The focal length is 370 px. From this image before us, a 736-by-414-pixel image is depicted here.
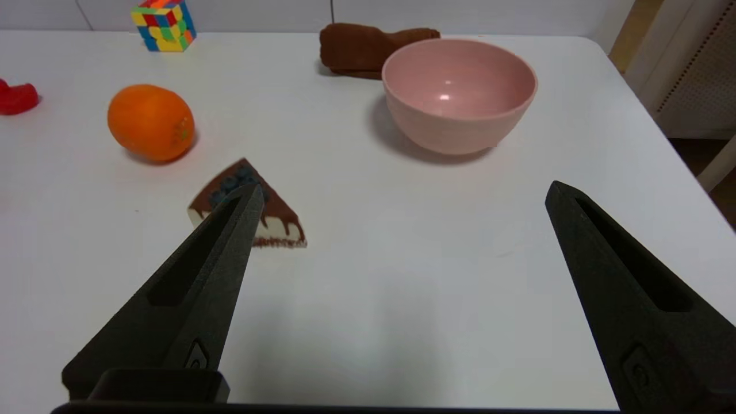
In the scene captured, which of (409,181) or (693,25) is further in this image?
(693,25)

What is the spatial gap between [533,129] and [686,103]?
140.4 centimetres

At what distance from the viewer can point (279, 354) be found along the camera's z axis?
0.855 feet

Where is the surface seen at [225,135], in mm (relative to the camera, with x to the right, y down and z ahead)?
(-166, -85, 425)

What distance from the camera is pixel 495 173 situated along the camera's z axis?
1.238 ft

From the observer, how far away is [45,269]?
0.310 m

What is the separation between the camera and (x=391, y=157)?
0.395 meters

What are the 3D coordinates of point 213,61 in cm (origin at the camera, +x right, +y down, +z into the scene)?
(-23.1, -21.6, 54.1)

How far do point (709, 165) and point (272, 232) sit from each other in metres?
1.375

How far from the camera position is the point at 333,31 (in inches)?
18.16

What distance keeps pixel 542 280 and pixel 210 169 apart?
33.1 cm

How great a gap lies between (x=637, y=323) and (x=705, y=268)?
31.5 centimetres

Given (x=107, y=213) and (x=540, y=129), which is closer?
(x=107, y=213)

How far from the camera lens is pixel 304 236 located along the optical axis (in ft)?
0.993

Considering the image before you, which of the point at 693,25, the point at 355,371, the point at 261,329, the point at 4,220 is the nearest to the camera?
the point at 355,371

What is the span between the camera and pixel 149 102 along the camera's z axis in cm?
35.1

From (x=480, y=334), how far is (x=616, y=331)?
198mm

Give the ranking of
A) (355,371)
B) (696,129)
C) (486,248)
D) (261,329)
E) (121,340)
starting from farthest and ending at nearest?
(696,129) > (486,248) > (261,329) > (355,371) > (121,340)

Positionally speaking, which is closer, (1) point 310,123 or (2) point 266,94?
(1) point 310,123

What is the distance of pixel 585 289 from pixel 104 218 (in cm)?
39.5

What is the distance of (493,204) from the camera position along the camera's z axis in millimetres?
349

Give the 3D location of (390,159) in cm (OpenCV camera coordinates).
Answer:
(2.1, -5.2, 39.3)

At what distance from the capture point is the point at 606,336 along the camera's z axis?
86mm
